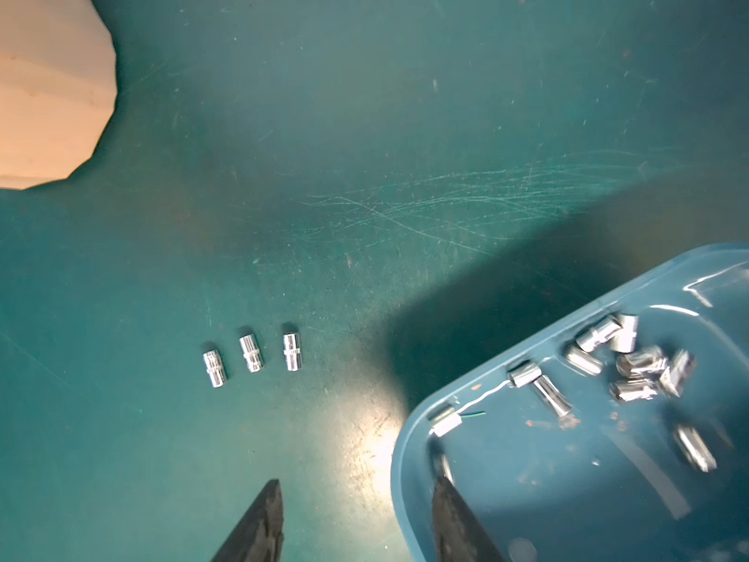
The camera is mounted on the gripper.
Imagine someone sliding the storage box at <546, 487> over to the flowerpot at <5, 92>. Right or left, in the image?
Left.
To reach the storage box at <546, 487> in this image, which way should the flowerpot at <5, 92> go vertically?
Down.
